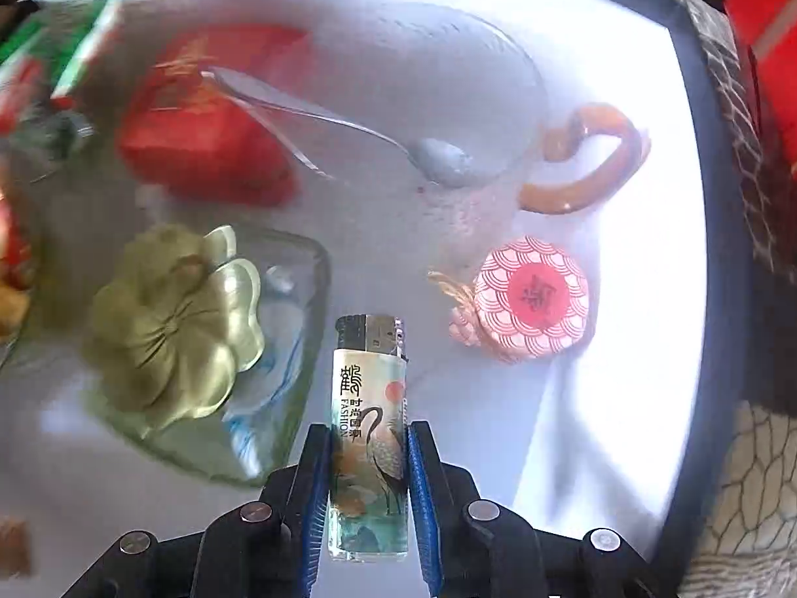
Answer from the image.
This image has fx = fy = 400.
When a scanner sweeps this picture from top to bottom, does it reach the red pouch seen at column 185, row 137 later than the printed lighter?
no

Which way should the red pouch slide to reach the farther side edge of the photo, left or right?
right

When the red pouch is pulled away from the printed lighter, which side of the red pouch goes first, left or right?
left

